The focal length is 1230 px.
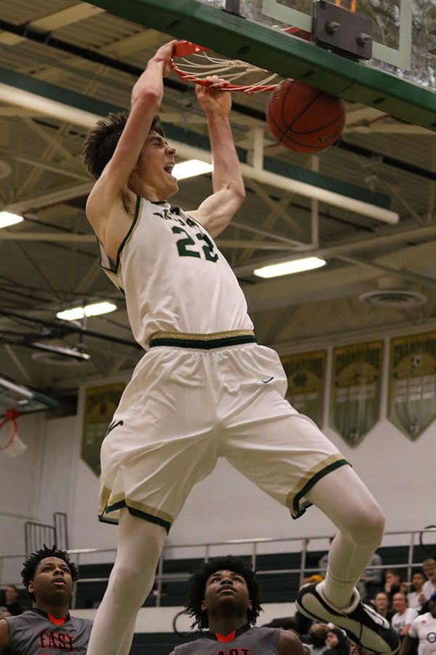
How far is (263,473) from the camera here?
14.5 feet

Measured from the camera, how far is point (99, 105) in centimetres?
1246

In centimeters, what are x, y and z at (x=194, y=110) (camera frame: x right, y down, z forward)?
(-26, -239, 1362)

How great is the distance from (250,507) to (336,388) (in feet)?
8.49

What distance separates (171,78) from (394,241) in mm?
4658

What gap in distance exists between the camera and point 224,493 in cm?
2169

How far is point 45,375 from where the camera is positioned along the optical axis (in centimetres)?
2494

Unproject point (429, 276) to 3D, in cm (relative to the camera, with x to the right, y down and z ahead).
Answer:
(298, -72, 1742)

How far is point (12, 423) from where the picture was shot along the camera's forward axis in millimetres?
24438

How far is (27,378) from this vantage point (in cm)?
2442

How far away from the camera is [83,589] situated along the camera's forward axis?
2130 cm

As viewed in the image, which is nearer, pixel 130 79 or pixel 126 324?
pixel 130 79

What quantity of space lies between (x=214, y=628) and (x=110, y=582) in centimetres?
155

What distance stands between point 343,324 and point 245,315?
16.3 m

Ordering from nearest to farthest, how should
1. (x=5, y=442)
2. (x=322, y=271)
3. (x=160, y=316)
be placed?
(x=160, y=316), (x=322, y=271), (x=5, y=442)

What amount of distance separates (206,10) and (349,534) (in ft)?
6.73

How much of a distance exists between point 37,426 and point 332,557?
21.1 m

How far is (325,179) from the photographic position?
46.4 ft

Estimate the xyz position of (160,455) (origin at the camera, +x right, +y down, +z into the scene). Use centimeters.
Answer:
(-20, 45, 434)

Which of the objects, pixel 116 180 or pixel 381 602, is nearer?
pixel 116 180

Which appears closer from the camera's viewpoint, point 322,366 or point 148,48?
point 148,48

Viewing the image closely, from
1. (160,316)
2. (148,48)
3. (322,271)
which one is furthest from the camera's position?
(322,271)

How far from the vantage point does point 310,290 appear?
1855cm
